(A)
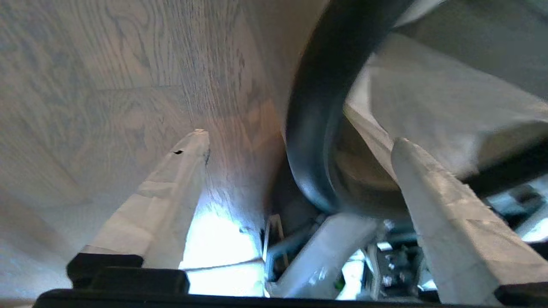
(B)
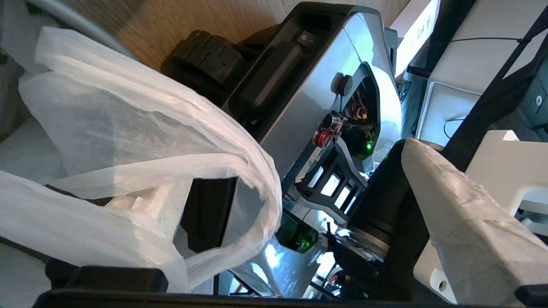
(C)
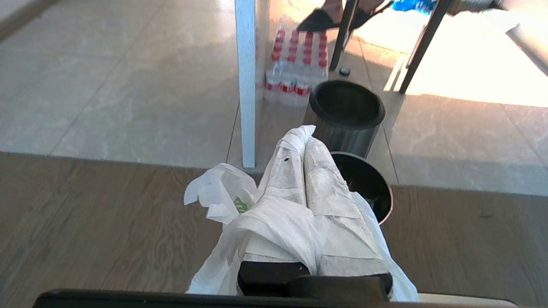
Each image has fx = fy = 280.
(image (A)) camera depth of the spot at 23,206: 62.9 cm
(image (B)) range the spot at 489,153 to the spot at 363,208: 17.2 cm
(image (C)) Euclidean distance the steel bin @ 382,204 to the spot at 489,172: 72.7 cm
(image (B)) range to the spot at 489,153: 29.6 cm
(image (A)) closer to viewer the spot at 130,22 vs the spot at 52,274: the spot at 130,22
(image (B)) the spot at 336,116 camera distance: 38.6 cm
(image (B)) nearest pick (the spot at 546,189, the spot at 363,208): the spot at 546,189
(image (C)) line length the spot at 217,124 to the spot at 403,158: 73.5 cm
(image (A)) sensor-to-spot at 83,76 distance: 42.1 cm
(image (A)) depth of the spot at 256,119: 54.3 cm
